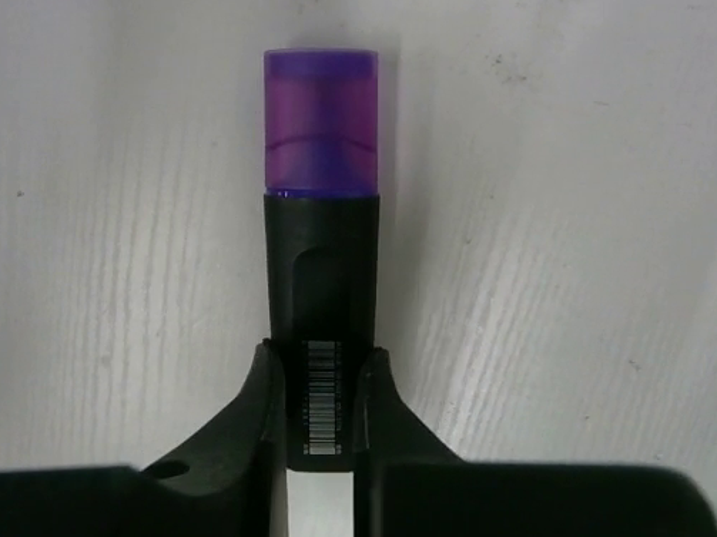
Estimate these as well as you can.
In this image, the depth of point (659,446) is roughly 15.6 cm.
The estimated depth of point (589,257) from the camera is 14.5 cm.
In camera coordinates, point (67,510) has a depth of 3.9 cm.
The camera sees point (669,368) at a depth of 15.2 cm.
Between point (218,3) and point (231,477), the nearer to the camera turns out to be point (231,477).
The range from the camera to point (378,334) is 14.9 cm.
